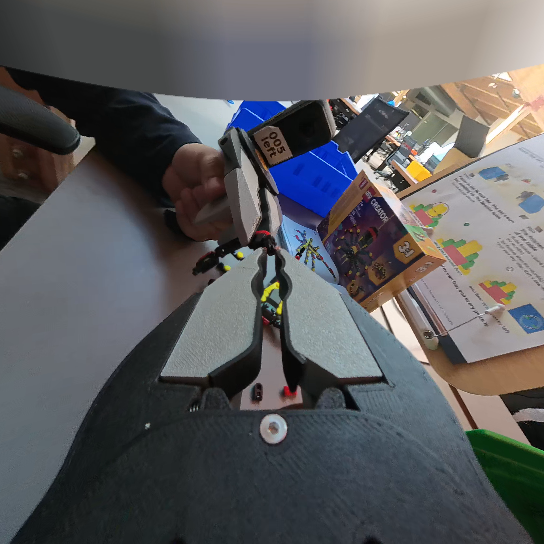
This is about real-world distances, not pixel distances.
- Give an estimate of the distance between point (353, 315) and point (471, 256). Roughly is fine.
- About 35cm
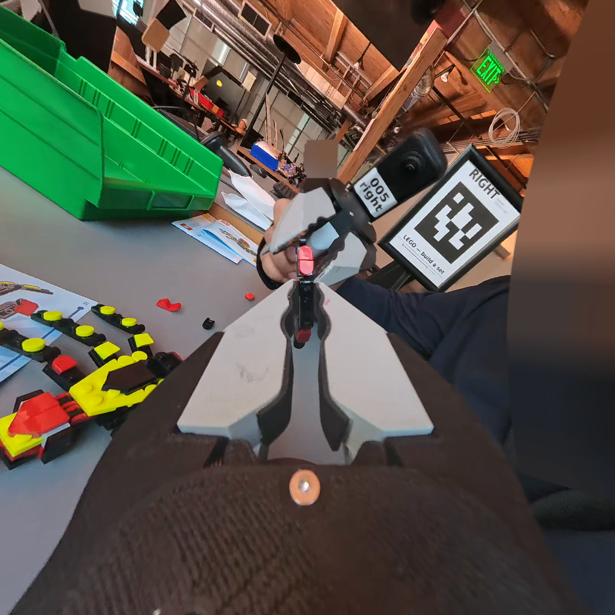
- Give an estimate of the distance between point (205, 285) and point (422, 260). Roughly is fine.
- About 63cm
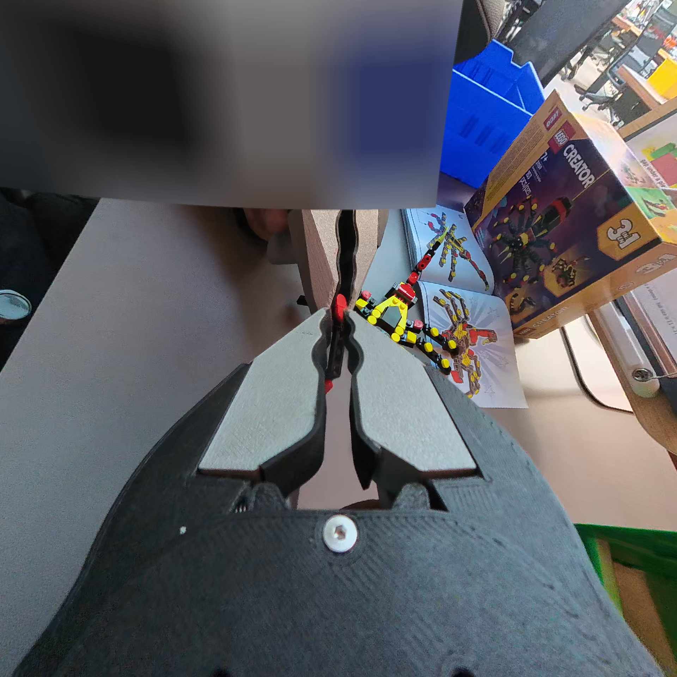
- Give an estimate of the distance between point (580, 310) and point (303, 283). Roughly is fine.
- About 26cm
